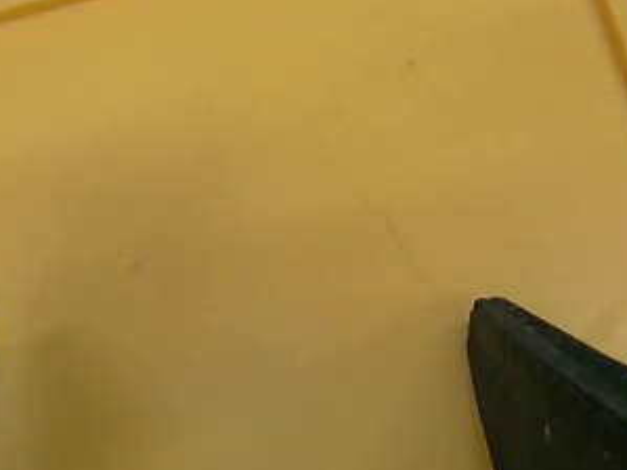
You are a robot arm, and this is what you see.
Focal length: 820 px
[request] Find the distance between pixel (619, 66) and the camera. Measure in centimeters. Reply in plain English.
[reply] The range from the camera to pixel (619, 66) is 16.6 cm.
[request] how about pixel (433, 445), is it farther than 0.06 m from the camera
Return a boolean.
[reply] True
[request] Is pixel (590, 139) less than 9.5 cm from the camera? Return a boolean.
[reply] False
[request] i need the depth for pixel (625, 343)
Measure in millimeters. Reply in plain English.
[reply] The z-distance from the camera to pixel (625, 343) is 152 mm.
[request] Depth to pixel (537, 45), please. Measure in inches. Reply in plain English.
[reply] The estimated depth of pixel (537, 45) from the camera is 6.7 in.
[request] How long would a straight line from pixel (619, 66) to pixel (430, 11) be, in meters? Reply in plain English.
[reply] The straight-line distance between pixel (619, 66) and pixel (430, 11) is 0.040 m.
